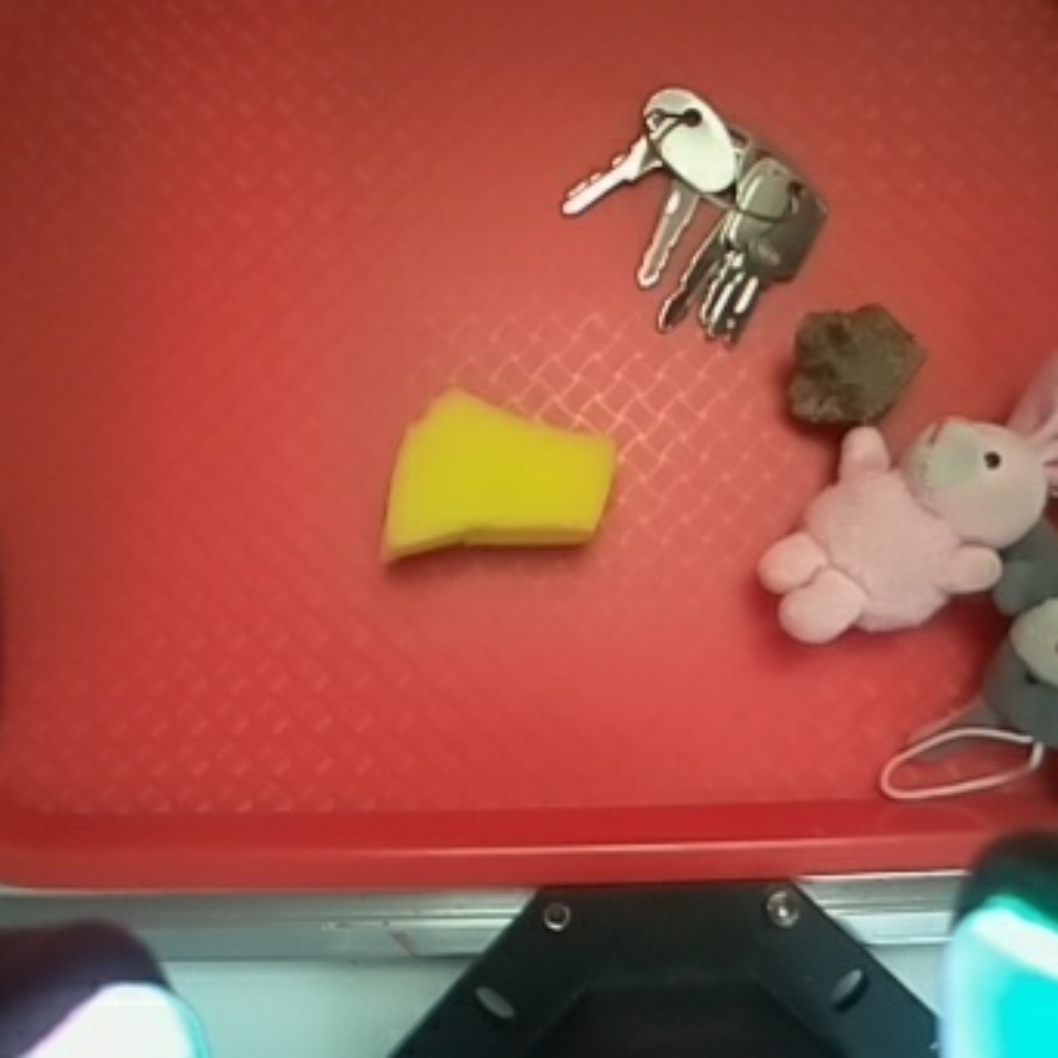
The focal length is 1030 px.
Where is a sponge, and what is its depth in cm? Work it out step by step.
Pixel: (496, 477)
Edge pixels: (394, 476), (614, 476)
Size in pixels = 614 - 394 = 220 px
Actual size: about 5.7 cm
Distance = focal length * actual size / size in pixels = 1030 * 5.7 / 220 = 26.7 cm
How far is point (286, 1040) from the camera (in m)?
0.281
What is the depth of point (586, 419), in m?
0.285
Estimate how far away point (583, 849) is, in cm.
26.8
